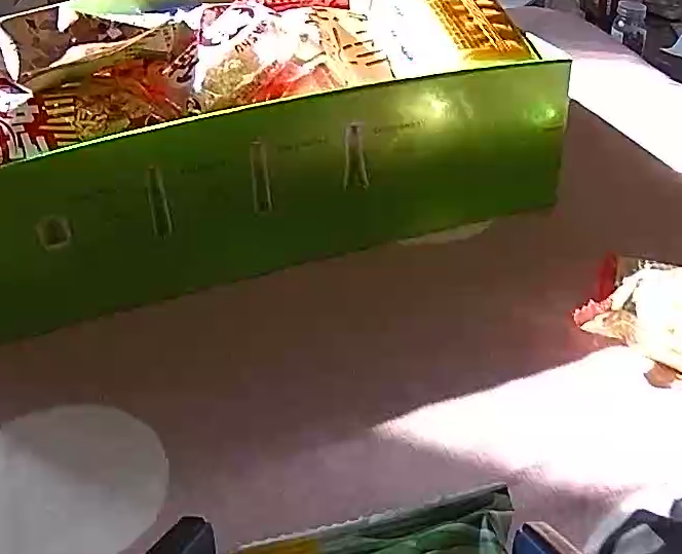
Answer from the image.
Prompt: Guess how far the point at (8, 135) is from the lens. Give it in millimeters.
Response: 270 millimeters

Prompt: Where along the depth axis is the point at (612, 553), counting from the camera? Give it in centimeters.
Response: 18.9 centimeters

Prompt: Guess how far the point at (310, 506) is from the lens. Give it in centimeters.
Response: 20.7 centimeters

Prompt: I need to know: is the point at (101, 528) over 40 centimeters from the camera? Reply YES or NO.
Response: NO

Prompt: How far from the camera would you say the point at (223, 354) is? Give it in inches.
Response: 10.2 inches

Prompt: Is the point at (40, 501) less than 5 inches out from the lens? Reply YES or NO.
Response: NO

